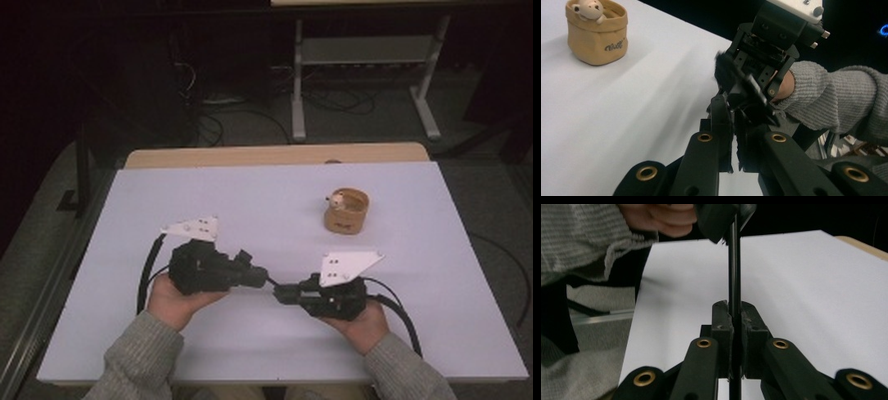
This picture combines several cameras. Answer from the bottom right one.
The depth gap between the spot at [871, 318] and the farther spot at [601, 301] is 1003 mm.
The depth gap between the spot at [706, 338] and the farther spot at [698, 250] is 361 mm.
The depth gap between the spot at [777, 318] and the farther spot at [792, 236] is 254 mm.
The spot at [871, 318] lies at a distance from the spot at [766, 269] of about 179 mm.
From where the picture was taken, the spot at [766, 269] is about 353 mm away.
